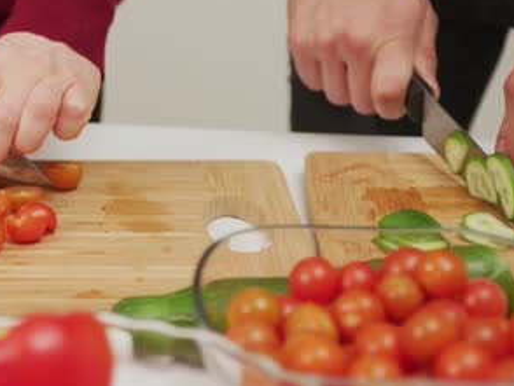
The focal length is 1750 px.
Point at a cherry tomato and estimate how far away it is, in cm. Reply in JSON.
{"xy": [313, 355], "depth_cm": 78.0}
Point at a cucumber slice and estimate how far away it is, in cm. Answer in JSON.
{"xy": [506, 186], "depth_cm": 105.3}
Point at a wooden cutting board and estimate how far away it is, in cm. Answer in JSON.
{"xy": [79, 266], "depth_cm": 100.0}
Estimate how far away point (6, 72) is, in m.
1.05
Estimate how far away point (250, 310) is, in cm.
81.9
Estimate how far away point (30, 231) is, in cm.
102.1
